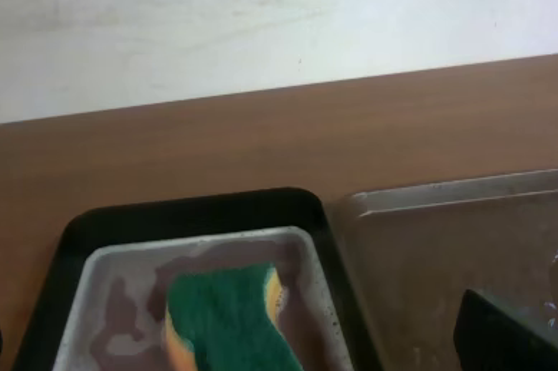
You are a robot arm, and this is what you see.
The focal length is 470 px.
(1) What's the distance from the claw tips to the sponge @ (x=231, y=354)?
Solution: About 6.6 in.
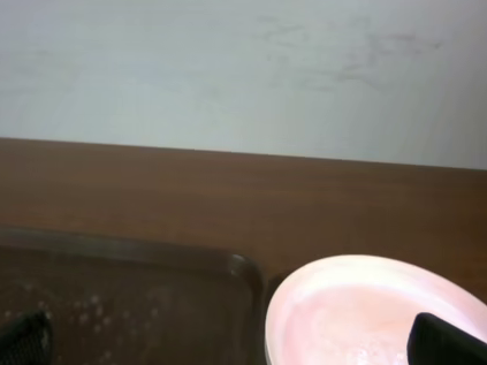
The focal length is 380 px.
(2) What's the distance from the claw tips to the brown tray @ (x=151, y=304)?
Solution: About 9.7 in.
